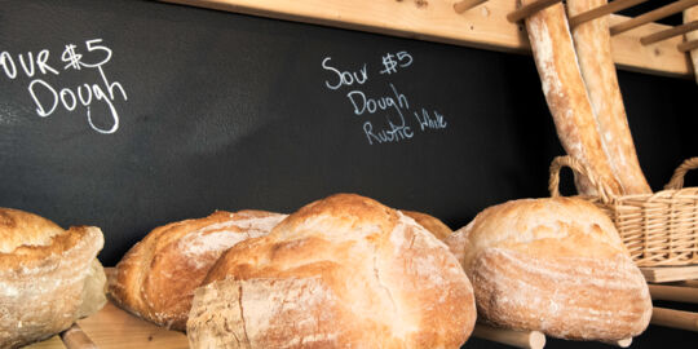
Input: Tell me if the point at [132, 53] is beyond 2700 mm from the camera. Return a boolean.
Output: false
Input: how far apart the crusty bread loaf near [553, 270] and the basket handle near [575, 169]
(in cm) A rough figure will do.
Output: 27
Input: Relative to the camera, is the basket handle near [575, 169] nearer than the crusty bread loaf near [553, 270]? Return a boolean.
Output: false
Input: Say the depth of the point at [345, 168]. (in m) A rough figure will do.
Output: 1.29
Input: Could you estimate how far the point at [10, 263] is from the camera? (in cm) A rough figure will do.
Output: 86
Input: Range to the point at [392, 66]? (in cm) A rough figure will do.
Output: 135
